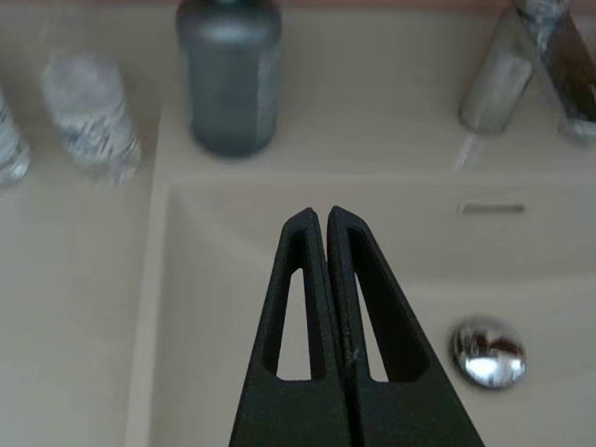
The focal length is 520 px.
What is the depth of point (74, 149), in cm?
45.6
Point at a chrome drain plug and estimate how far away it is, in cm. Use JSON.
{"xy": [488, 353], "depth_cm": 47.9}
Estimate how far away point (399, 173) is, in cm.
44.9
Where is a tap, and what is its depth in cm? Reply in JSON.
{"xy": [537, 45], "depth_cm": 38.3}
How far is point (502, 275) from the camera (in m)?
0.518
